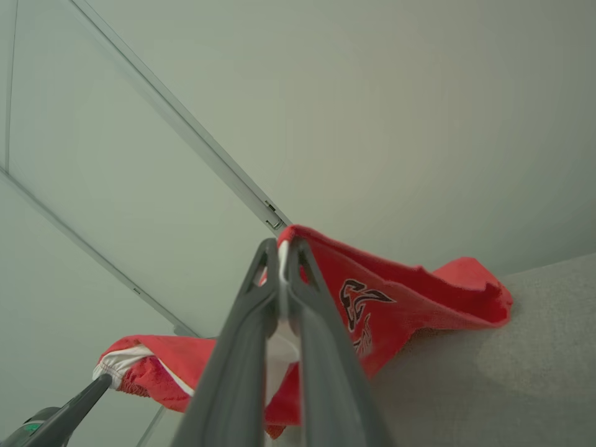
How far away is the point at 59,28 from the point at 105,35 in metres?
0.123

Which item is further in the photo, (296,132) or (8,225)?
(8,225)

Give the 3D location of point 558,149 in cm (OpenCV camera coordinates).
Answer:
(35.7, -10.2, 43.7)

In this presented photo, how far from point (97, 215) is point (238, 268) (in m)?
0.510

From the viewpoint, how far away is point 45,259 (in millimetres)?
984

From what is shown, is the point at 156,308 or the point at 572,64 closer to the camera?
the point at 572,64

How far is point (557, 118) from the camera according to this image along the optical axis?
0.413 metres

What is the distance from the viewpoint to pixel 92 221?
0.980 metres

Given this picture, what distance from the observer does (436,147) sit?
0.512 m

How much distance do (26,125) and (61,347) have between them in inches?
28.74

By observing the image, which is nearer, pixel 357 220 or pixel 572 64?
pixel 572 64

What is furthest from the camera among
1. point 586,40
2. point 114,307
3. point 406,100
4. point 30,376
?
point 114,307

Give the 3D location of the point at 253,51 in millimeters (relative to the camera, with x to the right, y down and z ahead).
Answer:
(-72, -280, 488)

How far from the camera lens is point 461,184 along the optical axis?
535mm

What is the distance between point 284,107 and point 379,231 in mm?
319

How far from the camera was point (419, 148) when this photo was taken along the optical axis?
20.64 inches

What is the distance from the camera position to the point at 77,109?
2.219 ft

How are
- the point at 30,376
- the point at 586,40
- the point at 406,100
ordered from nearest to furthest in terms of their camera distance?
1. the point at 586,40
2. the point at 406,100
3. the point at 30,376

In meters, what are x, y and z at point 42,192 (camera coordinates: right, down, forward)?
(-0.870, -0.107, 0.960)

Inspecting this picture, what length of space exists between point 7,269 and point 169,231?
58.1cm

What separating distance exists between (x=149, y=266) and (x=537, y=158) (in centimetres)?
108.9

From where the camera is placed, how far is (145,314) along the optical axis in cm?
118.6

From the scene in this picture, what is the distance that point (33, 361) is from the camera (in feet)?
2.977
